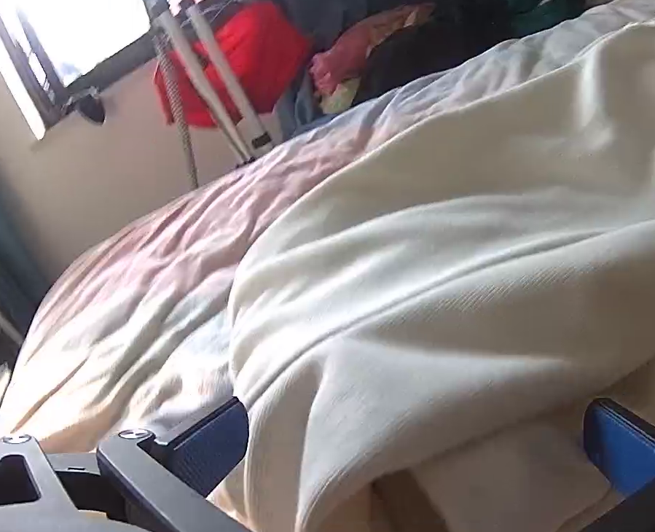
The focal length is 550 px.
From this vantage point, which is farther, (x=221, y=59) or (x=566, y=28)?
(x=221, y=59)

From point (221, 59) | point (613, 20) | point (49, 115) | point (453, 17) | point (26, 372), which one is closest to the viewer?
point (26, 372)

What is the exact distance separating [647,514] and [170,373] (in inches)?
13.31

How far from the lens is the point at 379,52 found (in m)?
1.13

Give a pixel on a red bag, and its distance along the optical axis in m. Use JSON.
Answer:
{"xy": [244, 56], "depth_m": 1.257}

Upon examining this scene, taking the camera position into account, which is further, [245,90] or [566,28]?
[245,90]

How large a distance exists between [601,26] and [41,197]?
1.73 metres

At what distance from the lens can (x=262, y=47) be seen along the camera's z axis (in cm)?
125.8

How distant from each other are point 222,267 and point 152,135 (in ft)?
4.34

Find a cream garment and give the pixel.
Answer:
[522,218]

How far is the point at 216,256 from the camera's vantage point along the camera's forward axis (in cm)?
49.4

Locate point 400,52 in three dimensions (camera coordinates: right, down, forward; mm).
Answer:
(142, -450, 1084)

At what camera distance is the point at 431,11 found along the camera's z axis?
1.35 metres

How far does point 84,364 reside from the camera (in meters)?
0.43

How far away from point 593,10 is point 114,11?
5.036ft

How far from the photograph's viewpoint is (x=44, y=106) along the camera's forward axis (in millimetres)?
1641

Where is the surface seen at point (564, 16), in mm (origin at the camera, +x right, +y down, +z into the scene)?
(517, -575, 1062)

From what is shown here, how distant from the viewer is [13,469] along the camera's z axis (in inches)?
3.49

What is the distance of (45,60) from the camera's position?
63.42 inches
